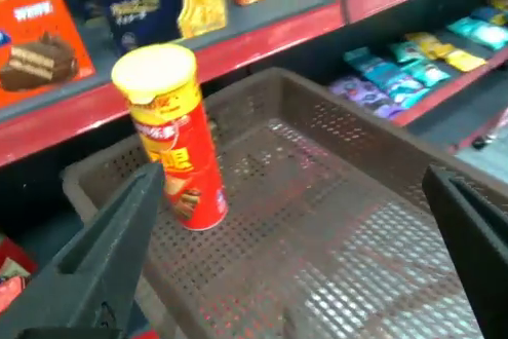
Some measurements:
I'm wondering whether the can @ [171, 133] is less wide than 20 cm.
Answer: yep
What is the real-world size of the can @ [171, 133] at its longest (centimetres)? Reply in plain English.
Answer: The longest measurement of the can @ [171, 133] is around 22 cm.
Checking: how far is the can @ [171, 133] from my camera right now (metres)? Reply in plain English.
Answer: The can @ [171, 133] has a depth from the camera of 0.32 m.
